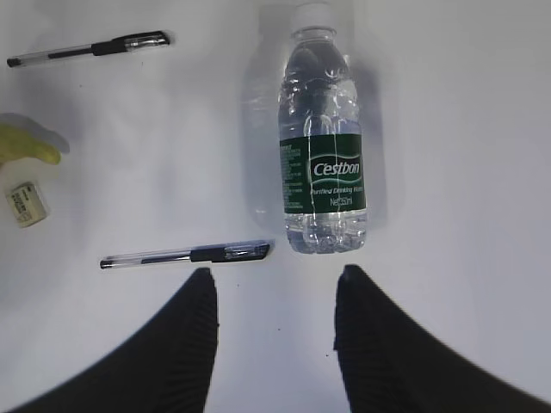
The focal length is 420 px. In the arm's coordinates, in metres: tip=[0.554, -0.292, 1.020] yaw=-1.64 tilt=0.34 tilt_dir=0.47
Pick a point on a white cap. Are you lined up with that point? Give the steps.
White cap: pixel (311, 15)
Spot straight below the gripper: (312, 193)
Gap right in the image ~ -0.005 m
Gap up in the image ~ 0.123 m
Image right, in the arm's axes = (cos(yaw), sin(yaw)) = (cos(-1.64), sin(-1.64)) = (-0.069, -0.998)
Image up, in the arm's axes = (-sin(yaw), cos(yaw)) = (0.998, -0.069)
Move = gap right * image right + gap up * image up = -0.005 * (-0.069, -0.998) + 0.123 * (0.998, -0.069) = (0.123, -0.003) m
Goal = tip + move = (0.554, -0.292) + (0.123, -0.003) = (0.677, -0.295) m
Length of the move = sqrt(0.123**2 + (-0.003)**2) = 0.123 m
Lined up (within 0.02 m)? 0.123 >= 0.02, so no
